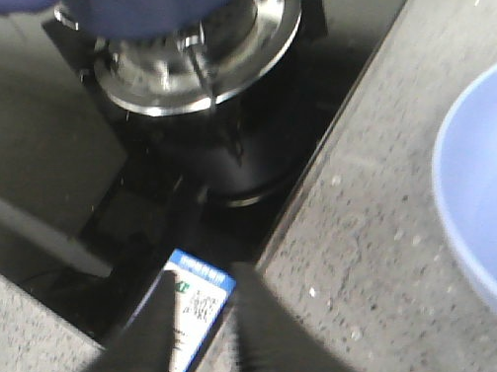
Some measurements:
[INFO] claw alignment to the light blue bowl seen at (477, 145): Right 124mm, up 3mm.
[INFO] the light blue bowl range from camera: 222mm.
